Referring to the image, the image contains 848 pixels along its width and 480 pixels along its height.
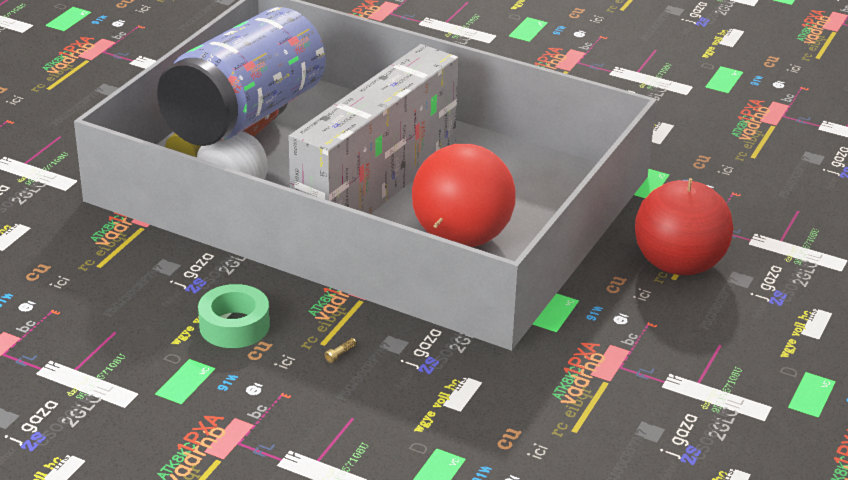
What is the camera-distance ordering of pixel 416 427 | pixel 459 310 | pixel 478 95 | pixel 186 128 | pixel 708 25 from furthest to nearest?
pixel 708 25
pixel 478 95
pixel 186 128
pixel 459 310
pixel 416 427

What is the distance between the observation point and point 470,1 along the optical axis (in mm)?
1634

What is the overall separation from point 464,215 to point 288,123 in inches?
9.98

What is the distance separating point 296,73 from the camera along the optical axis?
1.32m

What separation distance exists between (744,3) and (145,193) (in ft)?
2.17

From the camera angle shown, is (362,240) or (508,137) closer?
(362,240)

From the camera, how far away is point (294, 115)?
4.749 feet

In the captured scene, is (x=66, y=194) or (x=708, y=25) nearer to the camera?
(x=66, y=194)

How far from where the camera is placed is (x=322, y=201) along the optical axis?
3.981 ft

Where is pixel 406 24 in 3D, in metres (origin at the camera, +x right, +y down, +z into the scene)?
(-0.017, -0.205, 1.593)

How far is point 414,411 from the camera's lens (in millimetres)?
1142

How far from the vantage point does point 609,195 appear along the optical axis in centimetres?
130.3

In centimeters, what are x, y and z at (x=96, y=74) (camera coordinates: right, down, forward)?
(-29.4, -14.8, 150.3)

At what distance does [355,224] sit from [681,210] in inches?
9.50

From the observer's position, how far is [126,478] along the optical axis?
108.3 cm

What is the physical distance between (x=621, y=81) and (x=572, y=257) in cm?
30.3

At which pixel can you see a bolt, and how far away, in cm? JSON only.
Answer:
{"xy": [339, 350], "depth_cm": 118.3}

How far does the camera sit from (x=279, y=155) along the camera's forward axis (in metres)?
1.40
